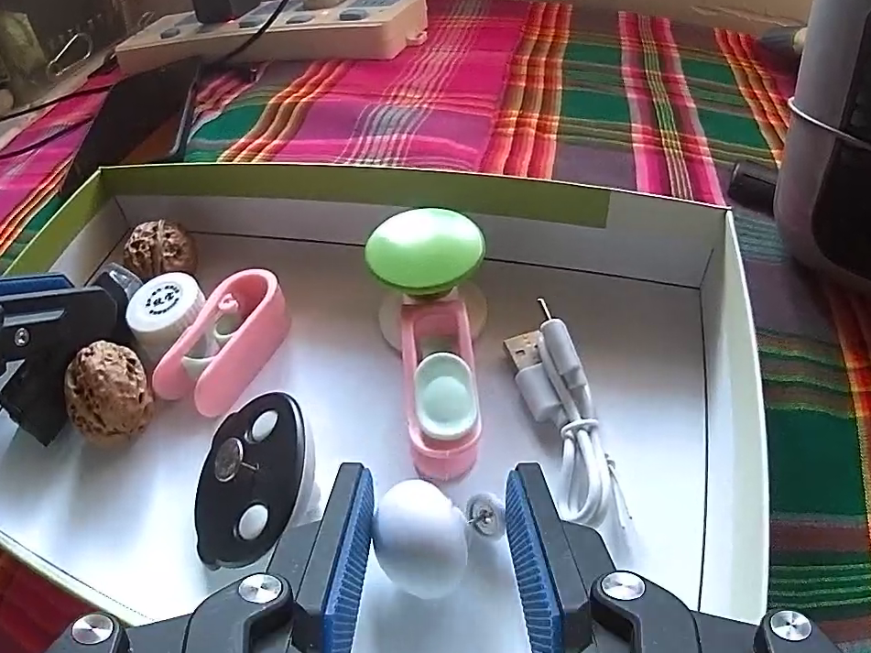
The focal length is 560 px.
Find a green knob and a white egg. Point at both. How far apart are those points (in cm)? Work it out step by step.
Green knob: pixel (425, 249), depth ≈ 15.3 cm
White egg: pixel (420, 536), depth ≈ 10.9 cm
Offset across the image ≈ 6.4 cm
Depth offset = 15.3 - 10.9 = 4.4 cm
Distance = √(offset across the image² + depth offset²) = √(6.4² + 4.4²) = 7.8 cm
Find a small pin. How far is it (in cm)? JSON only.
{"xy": [484, 513], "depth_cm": 12.9}
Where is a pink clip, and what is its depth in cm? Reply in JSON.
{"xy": [233, 339], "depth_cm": 15.8}
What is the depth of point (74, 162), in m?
0.269
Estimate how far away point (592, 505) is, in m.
0.123
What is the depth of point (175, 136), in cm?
26.6
